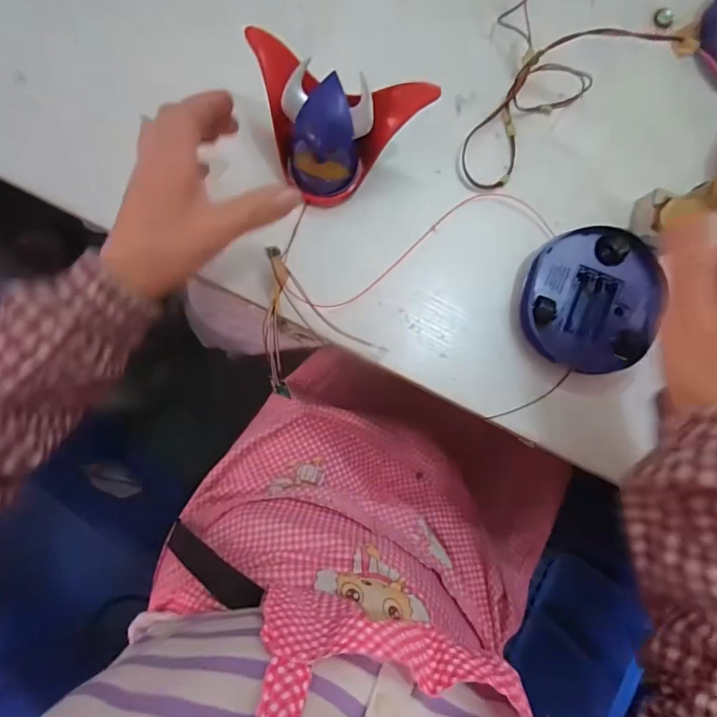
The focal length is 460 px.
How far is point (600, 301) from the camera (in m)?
0.34
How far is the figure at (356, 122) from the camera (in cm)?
33.4
